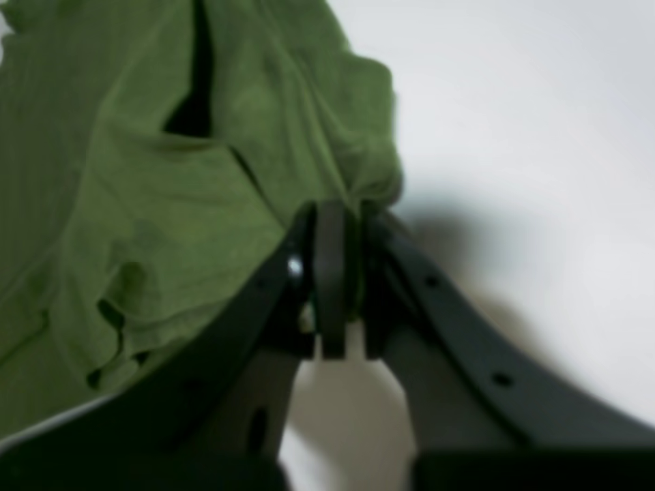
nearer the camera, pixel x=612, y=284 or pixel x=426, y=192	pixel x=612, y=284
camera range to pixel x=614, y=97	0.09 m
pixel x=420, y=229 depth	0.12 m
pixel x=631, y=25 z-depth	0.09 m
pixel x=501, y=365 depth estimate	0.06 m
